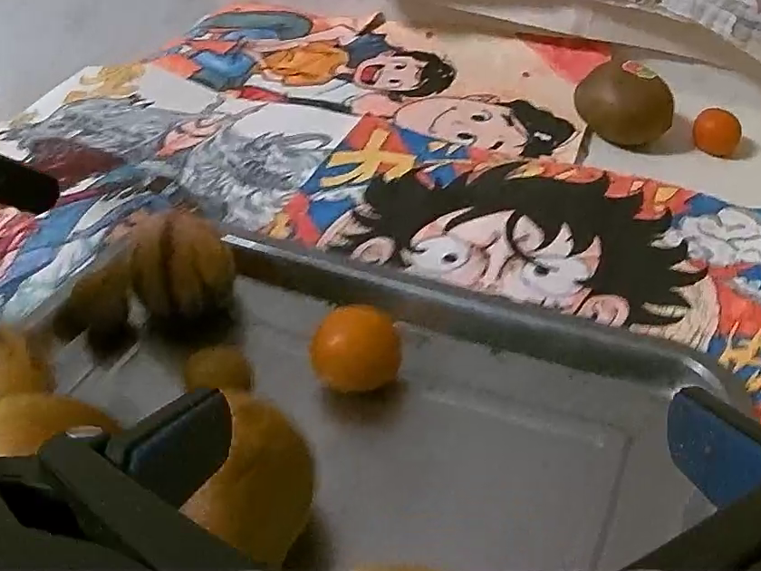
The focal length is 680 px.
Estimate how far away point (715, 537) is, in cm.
6.3
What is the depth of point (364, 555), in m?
0.20
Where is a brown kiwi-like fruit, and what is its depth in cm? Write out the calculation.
Location: (624, 101)
Edges: (593, 70), (660, 137)
Apparent size = sqrt((660 - 593)^2 + (137 - 70)^2) = 95 px
Physical size: about 6.1 cm
Depth = focal length * physical size / apparent size = 680 * 6.1 / 95 = 43.7 cm
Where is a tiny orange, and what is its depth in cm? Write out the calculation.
Location: (358, 343)
Edges: (309, 349), (400, 349)
Apparent size = 400 - 309 = 91 px
Physical size: about 3.5 cm
Depth = focal length * physical size / apparent size = 680 * 3.5 / 91 = 26.2 cm
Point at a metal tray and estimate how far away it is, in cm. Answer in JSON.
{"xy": [514, 450], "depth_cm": 24.2}
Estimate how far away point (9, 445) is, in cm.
16.7
